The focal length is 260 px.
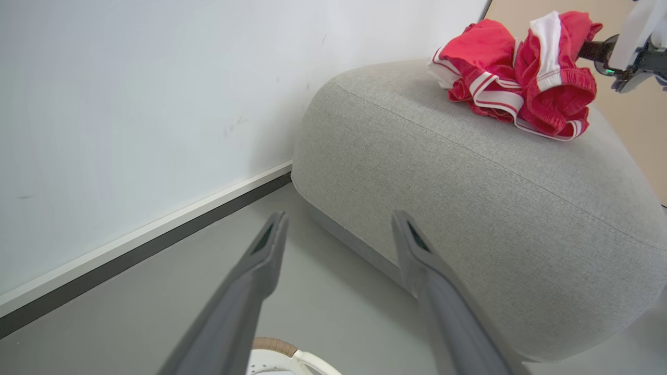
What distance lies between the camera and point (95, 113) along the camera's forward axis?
29.1 cm

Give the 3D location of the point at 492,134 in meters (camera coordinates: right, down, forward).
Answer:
(0.210, -0.085, 0.333)

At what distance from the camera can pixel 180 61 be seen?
1.106 ft

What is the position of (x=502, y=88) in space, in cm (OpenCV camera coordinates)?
(21.7, -14.2, 32.2)

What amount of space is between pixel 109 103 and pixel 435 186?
1.389 ft

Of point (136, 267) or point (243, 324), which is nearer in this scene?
point (243, 324)

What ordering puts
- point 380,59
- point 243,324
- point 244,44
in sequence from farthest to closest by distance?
point 380,59 > point 244,44 > point 243,324

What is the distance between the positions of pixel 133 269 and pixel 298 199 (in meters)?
0.373

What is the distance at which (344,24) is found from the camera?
21.68 inches

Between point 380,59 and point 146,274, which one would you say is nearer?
point 146,274

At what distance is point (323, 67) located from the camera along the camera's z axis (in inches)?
22.65

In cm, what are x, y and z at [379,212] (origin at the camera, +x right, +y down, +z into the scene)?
(7.3, 2.3, 40.5)

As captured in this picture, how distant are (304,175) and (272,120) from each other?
0.152 meters

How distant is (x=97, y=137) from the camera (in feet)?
1.004

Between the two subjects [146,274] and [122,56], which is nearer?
[122,56]

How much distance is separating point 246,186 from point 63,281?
12.94 inches

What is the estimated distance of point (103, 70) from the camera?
0.277 m

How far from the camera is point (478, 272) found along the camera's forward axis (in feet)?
1.127

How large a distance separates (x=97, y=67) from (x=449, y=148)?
1.407 ft

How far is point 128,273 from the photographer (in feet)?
1.398

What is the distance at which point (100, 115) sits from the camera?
29.7 cm

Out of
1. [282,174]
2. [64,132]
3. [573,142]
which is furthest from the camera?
[282,174]

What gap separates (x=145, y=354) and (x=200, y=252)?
0.602ft
